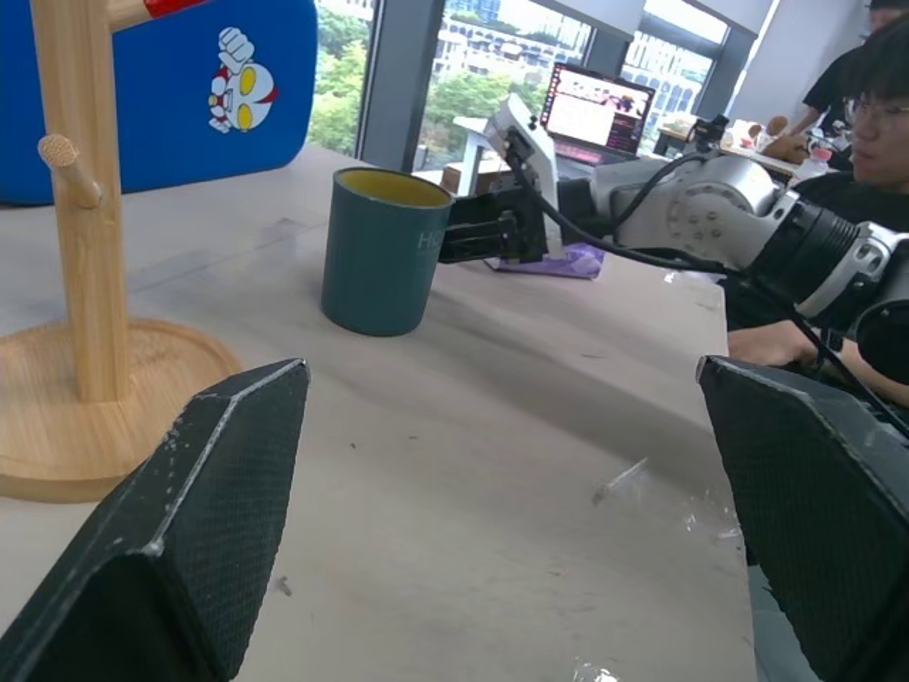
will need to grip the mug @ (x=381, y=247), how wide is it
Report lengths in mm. About 71 mm.
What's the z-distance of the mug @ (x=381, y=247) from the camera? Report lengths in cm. About 34.7 cm.
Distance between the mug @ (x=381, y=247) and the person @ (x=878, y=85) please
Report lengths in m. About 0.873 m.
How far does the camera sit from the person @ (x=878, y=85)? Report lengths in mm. About 810 mm.
